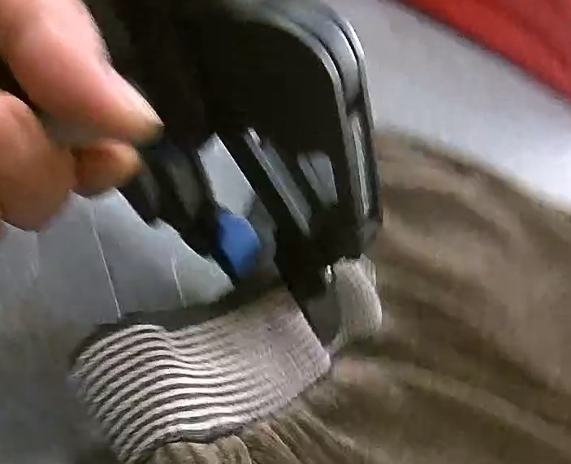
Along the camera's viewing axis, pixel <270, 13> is 149 mm out.
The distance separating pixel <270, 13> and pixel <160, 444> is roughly 136 mm.
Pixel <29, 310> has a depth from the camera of 253 mm.
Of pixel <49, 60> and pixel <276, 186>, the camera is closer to pixel <49, 60>.
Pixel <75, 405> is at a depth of 223 mm.
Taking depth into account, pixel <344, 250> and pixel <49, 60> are 118 mm apart.
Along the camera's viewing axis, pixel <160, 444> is 185 mm out.
